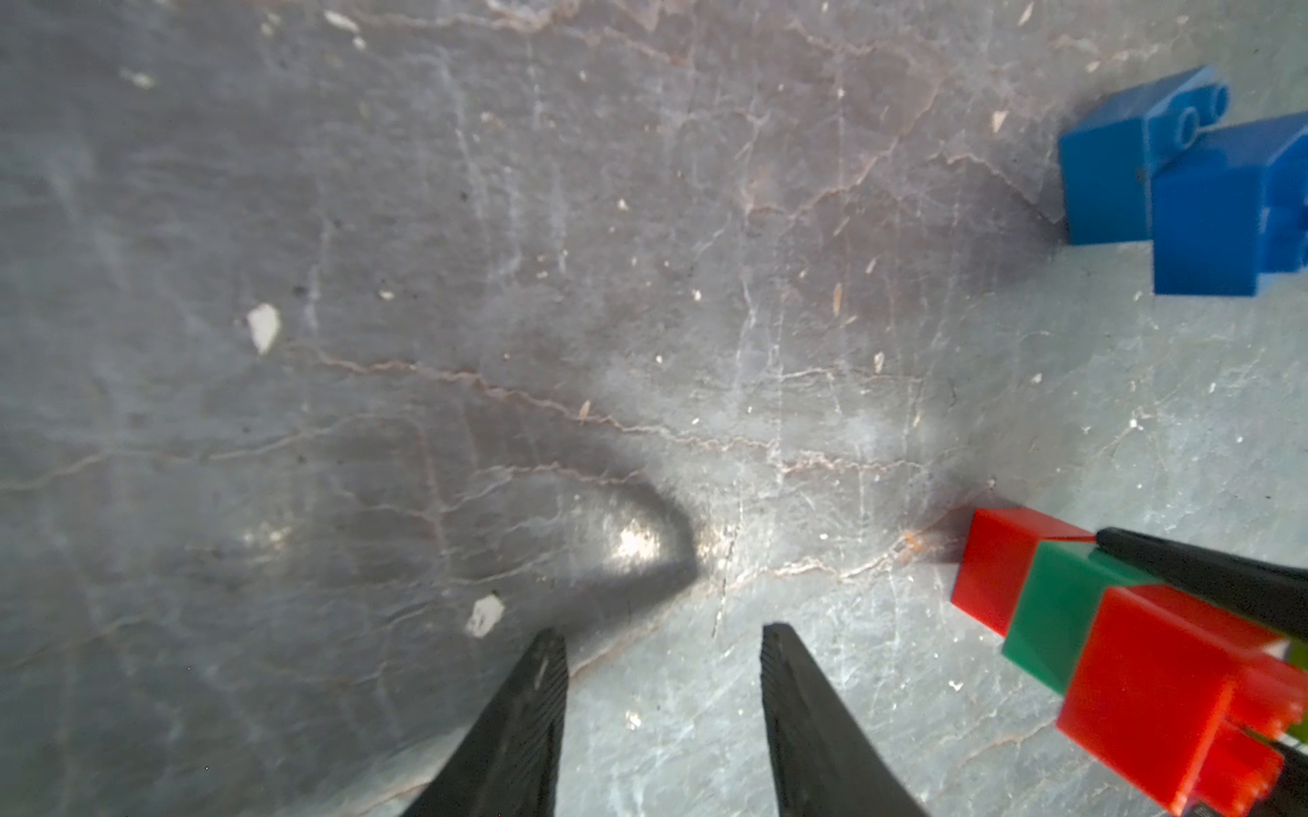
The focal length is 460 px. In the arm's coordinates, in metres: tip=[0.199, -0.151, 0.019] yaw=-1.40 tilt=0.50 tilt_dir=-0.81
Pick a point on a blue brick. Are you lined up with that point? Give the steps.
Blue brick: pixel (1146, 123)
Going straight down, the gripper lands at: (641, 625)
Offset right in the image ≈ 0.129 m
Offset up in the image ≈ 0.109 m
Image right, in the arm's axes = (cos(yaw), sin(yaw)) = (cos(-1.40), sin(-1.40)) = (0.170, -0.985)
Image up, in the arm's axes = (-sin(yaw), cos(yaw)) = (0.985, 0.170)
Move = offset right * image right + offset up * image up = 0.129 * (0.170, -0.985) + 0.109 * (0.985, 0.170) = (0.129, -0.109) m
New position = tip + move = (0.199, -0.151) + (0.129, -0.109) = (0.328, -0.260) m
Distance to move = sqrt(0.129^2 + (-0.109)^2) = 0.169 m
Lined up (within 0.02 m)? 0.169 >= 0.02, so no
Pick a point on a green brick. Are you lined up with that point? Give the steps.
Green brick: pixel (1069, 577)
Going straight down, the gripper lands at: (641, 625)
Offset right in the image ≈ 0.108 m
Offset up in the image ≈ 0.002 m
Image right, in the arm's axes = (cos(yaw), sin(yaw)) = (cos(-1.40), sin(-1.40)) = (0.170, -0.985)
Image up, in the arm's axes = (-sin(yaw), cos(yaw)) = (0.985, 0.170)
Move = offset right * image right + offset up * image up = 0.108 * (0.170, -0.985) + 0.002 * (0.985, 0.170) = (0.020, -0.106) m
New position = tip + move = (0.199, -0.151) + (0.020, -0.106) = (0.219, -0.257) m
Distance to move = sqrt(0.020^2 + (-0.106)^2) = 0.108 m
Lined up (within 0.02 m)? 0.108 >= 0.02, so no
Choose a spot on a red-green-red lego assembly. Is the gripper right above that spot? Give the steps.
Red-green-red lego assembly: pixel (1005, 534)
Going straight down, the gripper lands at: (641, 625)
Offset right in the image ≈ 0.115 m
Offset up in the image ≈ 0.001 m
Image right, in the arm's axes = (cos(yaw), sin(yaw)) = (cos(-1.40), sin(-1.40)) = (0.170, -0.985)
Image up, in the arm's axes = (-sin(yaw), cos(yaw)) = (0.985, 0.170)
Move = offset right * image right + offset up * image up = 0.115 * (0.170, -0.985) + 0.001 * (0.985, 0.170) = (0.021, -0.113) m
New position = tip + move = (0.199, -0.151) + (0.021, -0.113) = (0.220, -0.264) m
Distance to move = sqrt(0.021^2 + (-0.113)^2) = 0.115 m
Lined up (within 0.02 m)? 0.115 >= 0.02, so no
